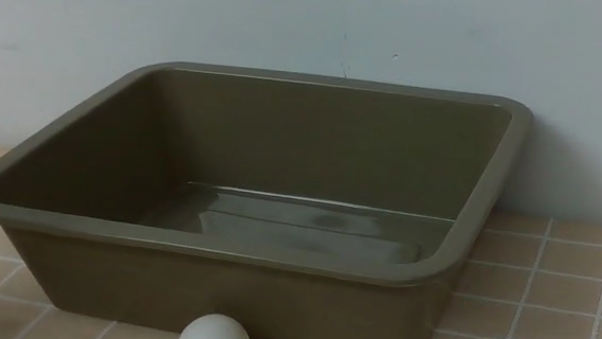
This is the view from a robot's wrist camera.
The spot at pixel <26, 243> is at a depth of 0.582 metres.
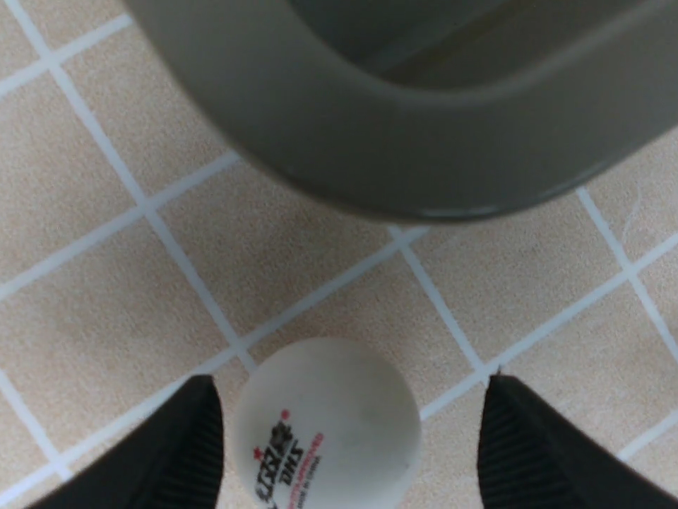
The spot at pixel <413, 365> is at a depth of 0.154 metres.
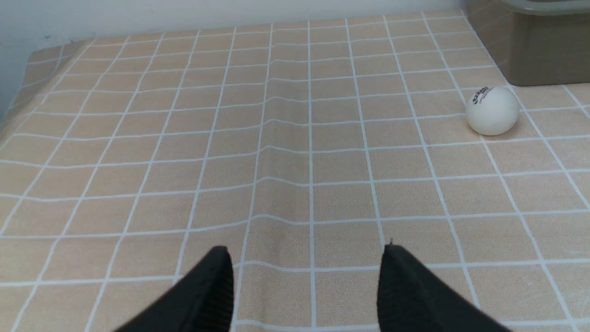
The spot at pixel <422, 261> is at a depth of 0.262 metres.
